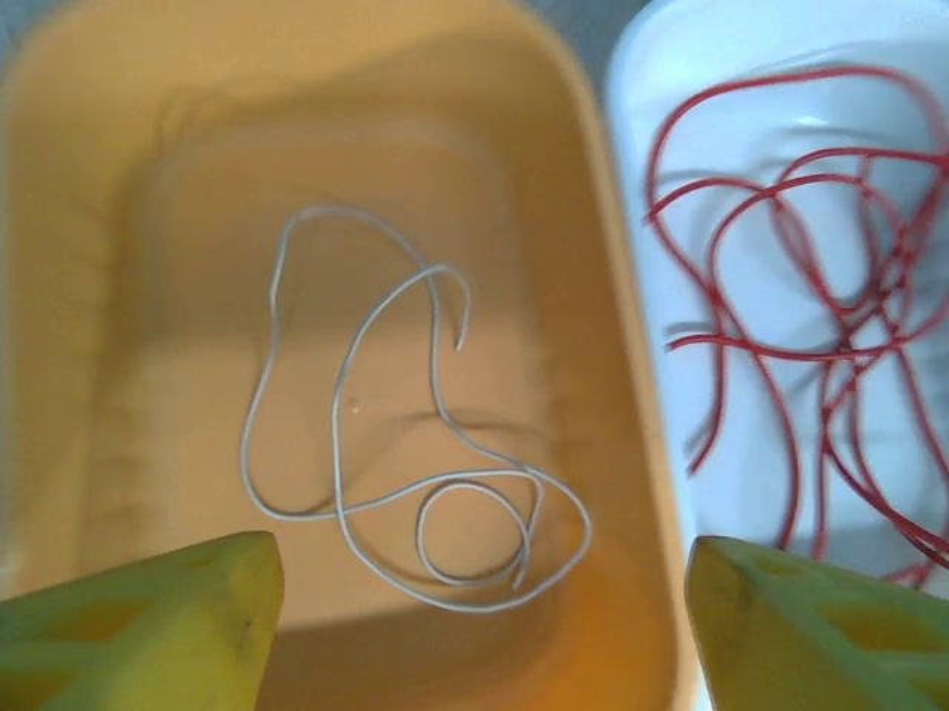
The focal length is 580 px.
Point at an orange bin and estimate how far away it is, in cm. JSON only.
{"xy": [175, 126], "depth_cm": 19.5}
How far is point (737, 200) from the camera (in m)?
0.247
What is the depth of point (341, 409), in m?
0.206
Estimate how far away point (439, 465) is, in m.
0.208
